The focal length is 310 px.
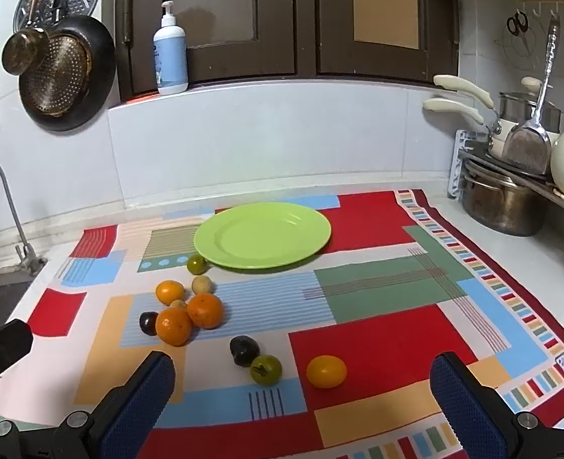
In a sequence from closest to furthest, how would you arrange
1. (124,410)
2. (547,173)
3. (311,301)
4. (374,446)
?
(124,410) < (374,446) < (311,301) < (547,173)

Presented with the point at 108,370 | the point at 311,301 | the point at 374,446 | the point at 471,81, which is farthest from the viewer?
the point at 471,81

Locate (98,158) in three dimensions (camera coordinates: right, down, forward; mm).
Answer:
(-360, -147, 523)

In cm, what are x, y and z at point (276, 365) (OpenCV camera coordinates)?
(-0.6, 12.0, 25.6)

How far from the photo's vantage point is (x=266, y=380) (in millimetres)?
250

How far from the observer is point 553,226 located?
51.4 cm

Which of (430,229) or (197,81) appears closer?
(430,229)

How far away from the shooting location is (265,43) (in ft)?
1.778

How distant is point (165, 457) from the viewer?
7.53 inches

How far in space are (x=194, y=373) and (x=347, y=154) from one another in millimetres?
492

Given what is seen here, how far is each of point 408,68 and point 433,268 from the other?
0.467 metres

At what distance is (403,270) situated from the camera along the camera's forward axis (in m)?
0.410

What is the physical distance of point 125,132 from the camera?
514mm

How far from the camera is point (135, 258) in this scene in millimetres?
480

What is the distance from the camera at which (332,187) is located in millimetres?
614

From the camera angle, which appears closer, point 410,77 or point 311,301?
point 311,301

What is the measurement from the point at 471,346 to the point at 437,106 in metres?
0.473

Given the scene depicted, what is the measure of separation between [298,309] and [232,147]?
1.131 feet

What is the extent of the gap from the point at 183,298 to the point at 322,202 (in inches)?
13.16

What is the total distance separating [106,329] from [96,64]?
0.431 meters

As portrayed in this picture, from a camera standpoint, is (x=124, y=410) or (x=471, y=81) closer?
(x=124, y=410)

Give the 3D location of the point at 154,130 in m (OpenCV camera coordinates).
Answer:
(-0.237, -0.188, 0.524)

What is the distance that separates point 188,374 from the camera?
27.3 cm
